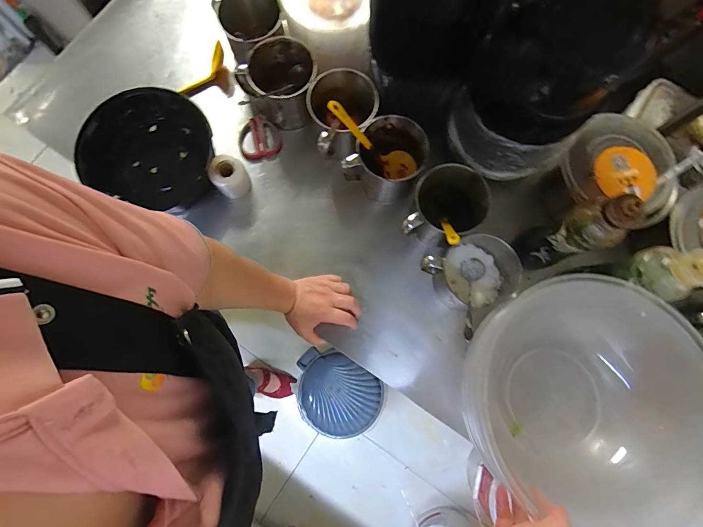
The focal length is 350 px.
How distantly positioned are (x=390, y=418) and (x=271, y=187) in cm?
109.5

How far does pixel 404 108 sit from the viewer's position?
22.81 inches

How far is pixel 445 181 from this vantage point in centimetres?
58.4

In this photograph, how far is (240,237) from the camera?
0.63 m

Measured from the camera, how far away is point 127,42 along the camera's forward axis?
70.8 cm

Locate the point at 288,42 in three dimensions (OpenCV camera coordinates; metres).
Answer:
(-0.106, -0.373, 0.594)

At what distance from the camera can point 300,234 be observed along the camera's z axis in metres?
0.62

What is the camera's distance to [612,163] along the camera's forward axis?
0.55 meters

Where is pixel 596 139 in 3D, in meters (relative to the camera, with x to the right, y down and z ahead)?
(0.391, -0.198, 0.562)

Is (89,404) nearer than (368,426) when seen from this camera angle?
Yes

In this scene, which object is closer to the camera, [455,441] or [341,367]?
[341,367]

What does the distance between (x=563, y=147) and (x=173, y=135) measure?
670 mm

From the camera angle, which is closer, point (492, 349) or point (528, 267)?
point (492, 349)

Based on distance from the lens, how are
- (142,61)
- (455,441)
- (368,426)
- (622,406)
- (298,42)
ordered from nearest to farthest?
(622,406), (298,42), (142,61), (368,426), (455,441)

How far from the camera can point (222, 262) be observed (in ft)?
1.36

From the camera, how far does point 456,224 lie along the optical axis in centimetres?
58.1

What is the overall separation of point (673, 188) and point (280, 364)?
126.7 cm

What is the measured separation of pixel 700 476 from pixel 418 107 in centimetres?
60.1

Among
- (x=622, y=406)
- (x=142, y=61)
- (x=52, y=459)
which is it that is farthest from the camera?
(x=142, y=61)

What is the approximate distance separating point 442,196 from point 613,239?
247 mm

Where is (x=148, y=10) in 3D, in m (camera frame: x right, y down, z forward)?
(-0.422, -0.526, 0.731)

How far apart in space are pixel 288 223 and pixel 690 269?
56.1 centimetres

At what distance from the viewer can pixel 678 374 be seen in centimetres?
45.0
